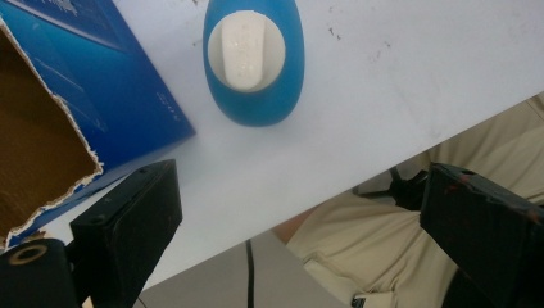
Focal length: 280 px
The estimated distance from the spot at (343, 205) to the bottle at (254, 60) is 42.7 cm.
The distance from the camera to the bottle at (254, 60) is 11.0 cm.
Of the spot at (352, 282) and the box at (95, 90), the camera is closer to the box at (95, 90).
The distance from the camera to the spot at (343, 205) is 49.4 cm.
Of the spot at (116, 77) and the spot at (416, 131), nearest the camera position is the spot at (116, 77).
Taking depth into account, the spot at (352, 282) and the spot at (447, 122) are 28.6 cm apart.
